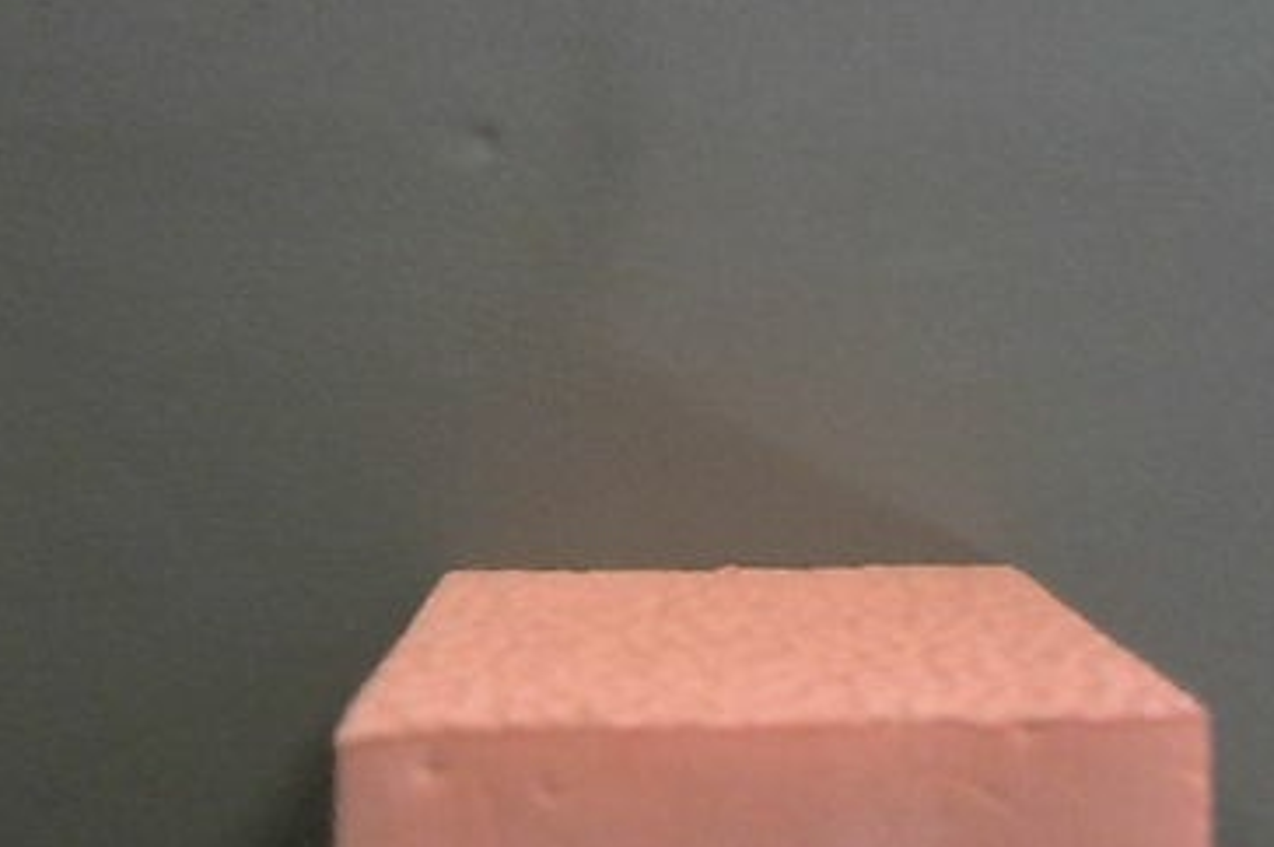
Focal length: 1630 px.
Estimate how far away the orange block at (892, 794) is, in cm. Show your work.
Real size ≈ 6.2 cm
Opposite edges: (334, 794), (1212, 794)
Size in pixels = 1212 − 334 = 878 px
Distance = focal length × real size / size in pixels = 1630 × 6.2 / 878 = 11.5 cm
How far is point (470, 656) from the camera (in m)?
0.134
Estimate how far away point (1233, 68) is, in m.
0.182
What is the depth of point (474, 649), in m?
0.137
